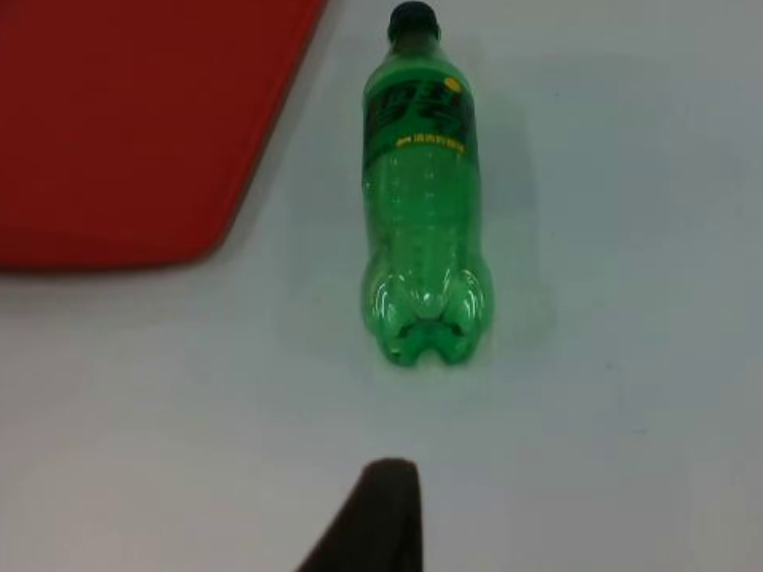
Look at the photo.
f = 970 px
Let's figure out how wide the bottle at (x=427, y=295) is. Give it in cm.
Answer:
5.7 cm
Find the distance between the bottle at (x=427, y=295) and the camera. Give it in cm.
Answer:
43.7 cm
